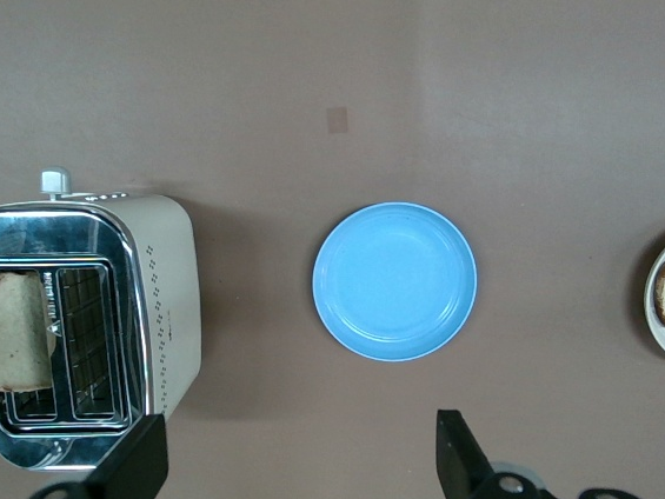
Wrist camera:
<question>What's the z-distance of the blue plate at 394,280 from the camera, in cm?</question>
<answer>56.6 cm</answer>
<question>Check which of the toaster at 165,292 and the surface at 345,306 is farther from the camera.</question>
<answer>the surface at 345,306</answer>
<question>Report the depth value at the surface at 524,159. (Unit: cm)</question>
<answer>54.8 cm</answer>
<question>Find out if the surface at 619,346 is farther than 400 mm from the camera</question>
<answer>yes</answer>
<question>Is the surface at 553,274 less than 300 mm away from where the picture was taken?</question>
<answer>no</answer>
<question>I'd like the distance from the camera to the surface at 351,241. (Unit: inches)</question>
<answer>21.9 in</answer>
